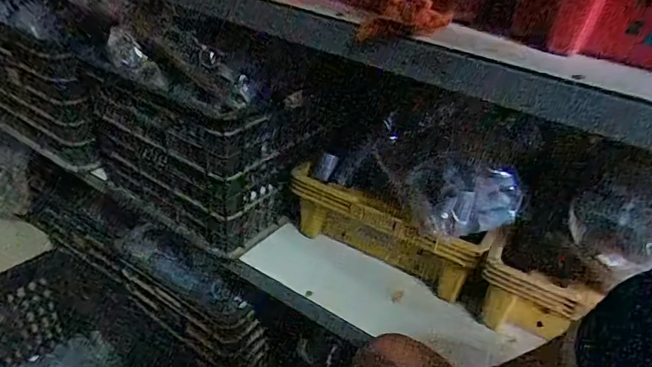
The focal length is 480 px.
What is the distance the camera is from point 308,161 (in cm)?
86.4

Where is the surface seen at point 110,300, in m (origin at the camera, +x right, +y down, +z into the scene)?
(-0.485, 0.264, 1.072)

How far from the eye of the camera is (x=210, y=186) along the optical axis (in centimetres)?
76.0

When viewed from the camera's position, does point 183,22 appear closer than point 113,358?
Yes

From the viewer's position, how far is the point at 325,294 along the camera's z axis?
30.51 inches

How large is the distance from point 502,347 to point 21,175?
124.0 cm

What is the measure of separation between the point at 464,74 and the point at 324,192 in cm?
37.3

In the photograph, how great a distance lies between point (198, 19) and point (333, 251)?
0.455m

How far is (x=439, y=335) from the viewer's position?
730mm

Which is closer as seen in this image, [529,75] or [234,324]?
[529,75]

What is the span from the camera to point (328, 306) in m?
0.760

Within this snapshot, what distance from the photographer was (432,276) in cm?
80.1

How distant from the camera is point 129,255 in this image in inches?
42.29

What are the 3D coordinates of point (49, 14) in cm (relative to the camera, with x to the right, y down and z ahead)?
(-52.0, -31.7, 89.5)

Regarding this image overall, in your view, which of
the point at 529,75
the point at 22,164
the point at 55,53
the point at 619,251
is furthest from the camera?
the point at 22,164

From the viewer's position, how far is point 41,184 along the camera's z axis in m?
1.254

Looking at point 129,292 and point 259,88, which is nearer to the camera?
point 259,88

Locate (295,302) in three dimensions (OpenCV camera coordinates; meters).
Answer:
(-0.051, 0.198, 0.794)

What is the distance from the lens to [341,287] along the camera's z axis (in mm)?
797

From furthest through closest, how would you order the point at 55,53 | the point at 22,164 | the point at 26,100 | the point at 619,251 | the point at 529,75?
the point at 22,164
the point at 26,100
the point at 55,53
the point at 619,251
the point at 529,75

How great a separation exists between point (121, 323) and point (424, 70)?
907 millimetres

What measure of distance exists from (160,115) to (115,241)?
1.599 feet

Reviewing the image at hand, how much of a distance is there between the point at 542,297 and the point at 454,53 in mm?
379
